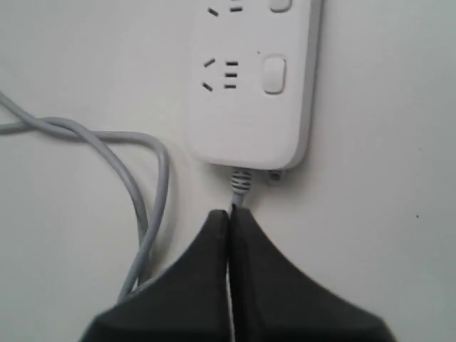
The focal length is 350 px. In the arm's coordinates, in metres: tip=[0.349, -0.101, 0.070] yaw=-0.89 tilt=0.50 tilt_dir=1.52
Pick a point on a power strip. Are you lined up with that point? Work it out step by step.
Power strip: at (249, 106)
Spot straight below the gripper: (289, 204)
Offset right in the image ≈ -0.017 m
Offset up in the image ≈ 0.056 m
Image right, in the arm's axes = (cos(yaw), sin(yaw)) = (cos(-0.89), sin(-0.89)) = (0.629, -0.777)
Image up, in the arm's axes = (-sin(yaw), cos(yaw)) = (0.777, 0.629)
Move = offset right × image right + offset up × image up = -0.017 × (0.629, -0.777) + 0.056 × (0.777, 0.629) = (0.033, 0.048) m
Target = tip + move = (0.349, -0.101) + (0.033, 0.048) = (0.382, -0.053) m
Distance to move = √(0.033² + 0.048²) = 0.058 m
Lined up (within 0.02 m)? 0.058 ≥ 0.02, so no
